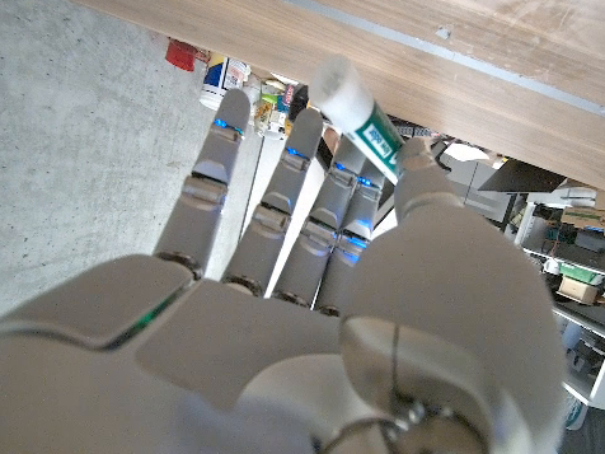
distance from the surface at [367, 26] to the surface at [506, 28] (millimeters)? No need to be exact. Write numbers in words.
One hundred forty-two millimetres

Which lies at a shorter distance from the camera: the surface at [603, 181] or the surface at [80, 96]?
The surface at [603, 181]

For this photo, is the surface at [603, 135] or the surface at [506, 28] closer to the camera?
The surface at [506, 28]

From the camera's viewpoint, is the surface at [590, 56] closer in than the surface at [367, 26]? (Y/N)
Y

